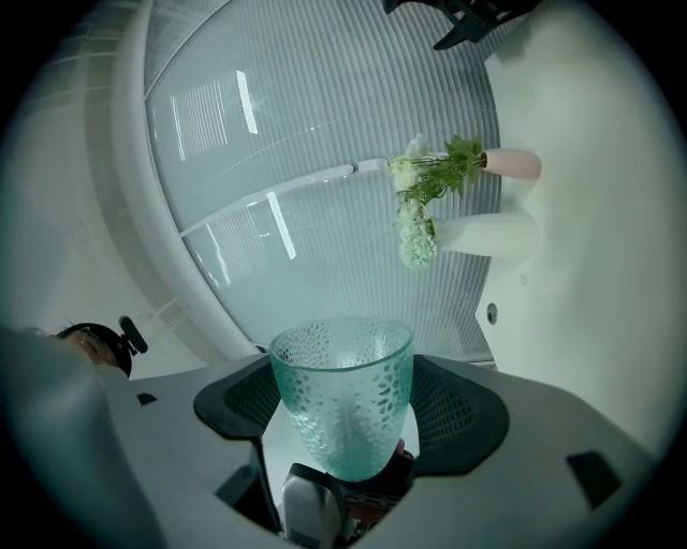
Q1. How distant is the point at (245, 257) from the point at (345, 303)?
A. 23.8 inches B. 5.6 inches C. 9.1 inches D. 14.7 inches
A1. A

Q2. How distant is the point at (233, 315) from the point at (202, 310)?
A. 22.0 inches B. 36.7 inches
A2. A

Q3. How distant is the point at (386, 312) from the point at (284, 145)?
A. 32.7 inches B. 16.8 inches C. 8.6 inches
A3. A

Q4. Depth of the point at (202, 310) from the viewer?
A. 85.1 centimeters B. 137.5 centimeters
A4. B

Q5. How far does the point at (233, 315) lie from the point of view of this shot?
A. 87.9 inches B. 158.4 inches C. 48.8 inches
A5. C

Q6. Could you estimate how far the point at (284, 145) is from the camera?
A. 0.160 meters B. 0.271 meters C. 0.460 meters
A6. C

